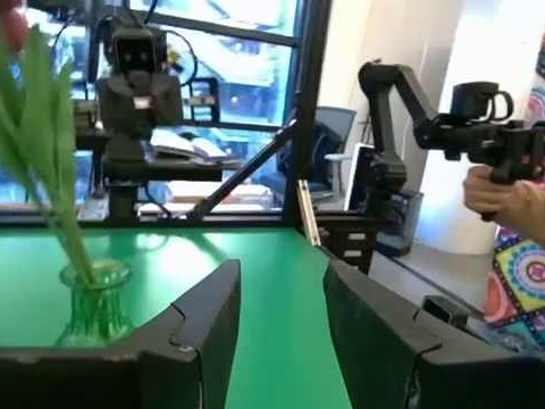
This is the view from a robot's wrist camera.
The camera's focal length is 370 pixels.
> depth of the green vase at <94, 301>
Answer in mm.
Approximately 264mm
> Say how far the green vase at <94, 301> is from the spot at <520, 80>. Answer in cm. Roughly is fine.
Approximately 340cm
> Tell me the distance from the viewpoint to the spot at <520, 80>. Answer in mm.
Approximately 2841mm
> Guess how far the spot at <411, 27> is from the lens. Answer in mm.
Approximately 3362mm
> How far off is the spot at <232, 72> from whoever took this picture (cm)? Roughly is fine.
Approximately 349cm
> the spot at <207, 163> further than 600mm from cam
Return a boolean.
True
